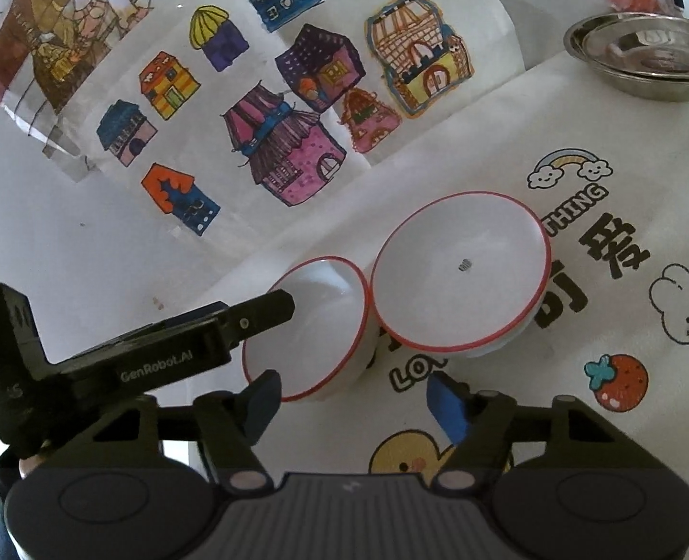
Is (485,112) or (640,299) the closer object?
(640,299)

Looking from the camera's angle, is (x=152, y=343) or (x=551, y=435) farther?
(x=152, y=343)

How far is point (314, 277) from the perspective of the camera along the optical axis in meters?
0.199

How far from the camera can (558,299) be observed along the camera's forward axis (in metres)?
0.153

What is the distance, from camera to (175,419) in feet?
0.258

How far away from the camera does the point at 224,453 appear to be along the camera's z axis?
0.063 metres

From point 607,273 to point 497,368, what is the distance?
0.251ft

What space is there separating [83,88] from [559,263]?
1.177 ft

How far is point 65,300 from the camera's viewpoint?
0.314 m

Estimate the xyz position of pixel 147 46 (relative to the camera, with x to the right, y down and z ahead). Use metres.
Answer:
(-0.152, -0.180, 0.196)

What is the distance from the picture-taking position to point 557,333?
0.474 ft

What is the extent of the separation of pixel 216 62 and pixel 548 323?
0.283 metres

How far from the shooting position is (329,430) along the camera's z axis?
188mm

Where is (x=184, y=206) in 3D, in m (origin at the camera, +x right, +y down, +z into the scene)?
(-0.146, -0.067, 0.296)

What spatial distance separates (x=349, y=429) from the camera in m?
0.182

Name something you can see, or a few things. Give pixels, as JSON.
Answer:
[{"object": "metal dish", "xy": [650, 62]}]

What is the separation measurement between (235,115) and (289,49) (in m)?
0.069

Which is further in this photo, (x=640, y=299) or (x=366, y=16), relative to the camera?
(x=366, y=16)
